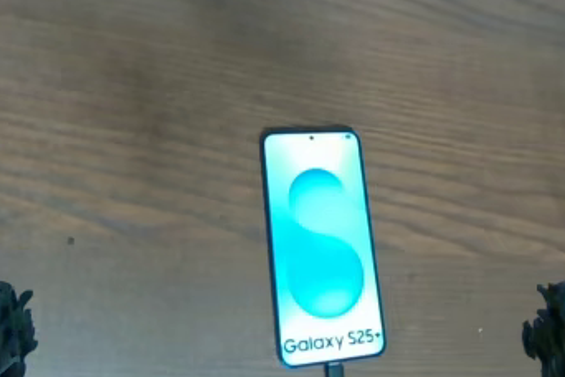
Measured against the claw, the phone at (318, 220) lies right.
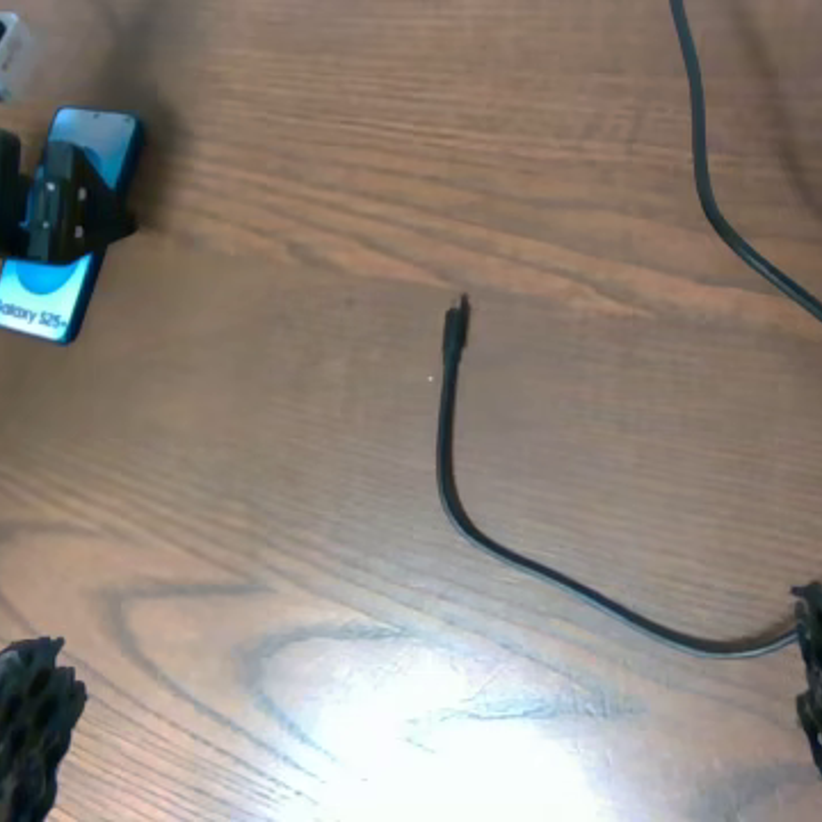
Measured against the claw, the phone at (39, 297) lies left.
